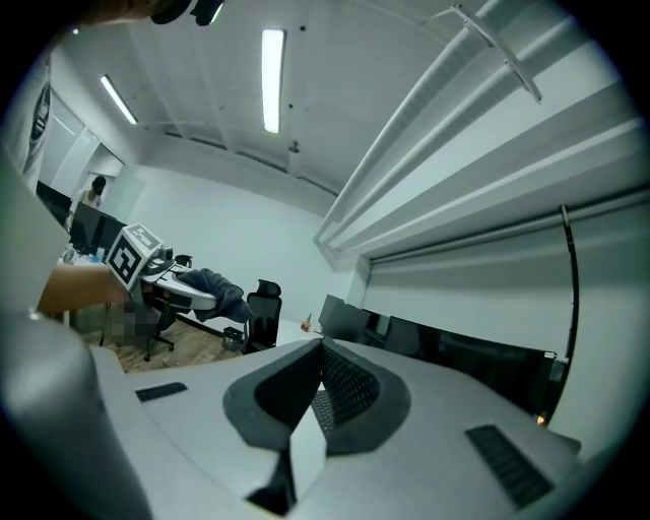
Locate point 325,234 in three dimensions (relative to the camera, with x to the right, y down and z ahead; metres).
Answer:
(-0.006, -0.470, 2.590)

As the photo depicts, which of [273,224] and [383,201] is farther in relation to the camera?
[273,224]

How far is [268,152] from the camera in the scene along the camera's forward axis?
2.506 metres

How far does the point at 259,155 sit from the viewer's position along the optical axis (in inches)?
99.14

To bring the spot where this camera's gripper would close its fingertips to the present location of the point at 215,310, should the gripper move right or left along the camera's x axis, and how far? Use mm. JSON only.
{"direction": "left", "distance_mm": 177}

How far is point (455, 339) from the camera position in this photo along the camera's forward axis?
34.2 cm

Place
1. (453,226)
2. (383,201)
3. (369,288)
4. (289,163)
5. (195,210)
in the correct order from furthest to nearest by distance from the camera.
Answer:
(289,163)
(195,210)
(369,288)
(383,201)
(453,226)

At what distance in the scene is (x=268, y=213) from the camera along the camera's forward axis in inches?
94.14

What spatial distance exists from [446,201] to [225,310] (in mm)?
1178

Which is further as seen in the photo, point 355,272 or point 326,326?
point 355,272

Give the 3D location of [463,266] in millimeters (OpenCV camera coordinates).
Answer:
(831, 30, 745)

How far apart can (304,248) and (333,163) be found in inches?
60.94

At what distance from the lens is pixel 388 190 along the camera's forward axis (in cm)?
96.3

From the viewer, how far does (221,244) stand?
2039mm

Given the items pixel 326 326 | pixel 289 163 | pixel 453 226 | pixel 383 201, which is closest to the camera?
pixel 453 226

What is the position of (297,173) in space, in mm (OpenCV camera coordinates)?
(-544, -1674, 2646)

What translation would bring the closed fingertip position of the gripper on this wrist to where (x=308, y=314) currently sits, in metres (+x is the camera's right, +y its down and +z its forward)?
(-0.263, 0.757, 2.173)

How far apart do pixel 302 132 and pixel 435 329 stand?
2.736 meters

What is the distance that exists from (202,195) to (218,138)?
137.0 centimetres

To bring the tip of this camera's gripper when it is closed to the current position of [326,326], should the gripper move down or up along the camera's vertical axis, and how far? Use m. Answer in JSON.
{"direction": "down", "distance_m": 0.492}

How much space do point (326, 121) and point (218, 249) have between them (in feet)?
7.755

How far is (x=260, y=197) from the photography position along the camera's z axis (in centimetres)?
240.0

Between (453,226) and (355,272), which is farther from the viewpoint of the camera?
(355,272)

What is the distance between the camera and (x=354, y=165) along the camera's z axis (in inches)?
88.40

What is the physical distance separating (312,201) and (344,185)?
2.391ft

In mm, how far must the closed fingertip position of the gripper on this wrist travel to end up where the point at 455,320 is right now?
977

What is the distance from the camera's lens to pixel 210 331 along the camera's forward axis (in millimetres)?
1906
